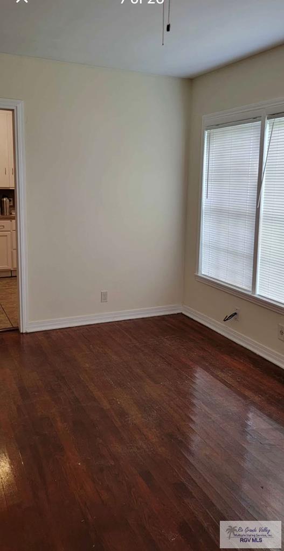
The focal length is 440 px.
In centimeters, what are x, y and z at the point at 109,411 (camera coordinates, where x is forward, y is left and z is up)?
(294, 22, -91)

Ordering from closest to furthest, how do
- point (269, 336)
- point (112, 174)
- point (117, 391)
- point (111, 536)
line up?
point (111, 536), point (117, 391), point (269, 336), point (112, 174)

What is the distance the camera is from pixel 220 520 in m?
2.02

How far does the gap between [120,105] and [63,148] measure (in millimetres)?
761

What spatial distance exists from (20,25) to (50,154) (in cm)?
126

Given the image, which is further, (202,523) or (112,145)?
(112,145)

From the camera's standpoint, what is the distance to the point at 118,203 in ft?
15.3

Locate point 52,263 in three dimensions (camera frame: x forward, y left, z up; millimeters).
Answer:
(4465, 917, 118)

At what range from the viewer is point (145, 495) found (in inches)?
85.0

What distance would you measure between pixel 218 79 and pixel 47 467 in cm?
376

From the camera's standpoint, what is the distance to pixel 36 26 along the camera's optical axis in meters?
3.16

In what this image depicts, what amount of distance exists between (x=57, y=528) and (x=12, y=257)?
5.29 m

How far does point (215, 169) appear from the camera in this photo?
4473 millimetres

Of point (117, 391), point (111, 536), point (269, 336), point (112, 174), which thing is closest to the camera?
point (111, 536)

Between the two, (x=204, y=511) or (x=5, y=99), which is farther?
(x=5, y=99)

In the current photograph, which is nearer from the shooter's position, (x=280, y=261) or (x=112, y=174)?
(x=280, y=261)

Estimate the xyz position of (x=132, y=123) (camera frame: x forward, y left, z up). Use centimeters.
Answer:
(458, 10, 159)

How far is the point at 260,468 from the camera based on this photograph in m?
2.40

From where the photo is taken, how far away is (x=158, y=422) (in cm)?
282

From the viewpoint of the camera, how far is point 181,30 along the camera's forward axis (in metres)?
3.17

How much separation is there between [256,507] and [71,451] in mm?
1033

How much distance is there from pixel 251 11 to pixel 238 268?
217cm

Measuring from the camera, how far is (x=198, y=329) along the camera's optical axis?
4664 mm
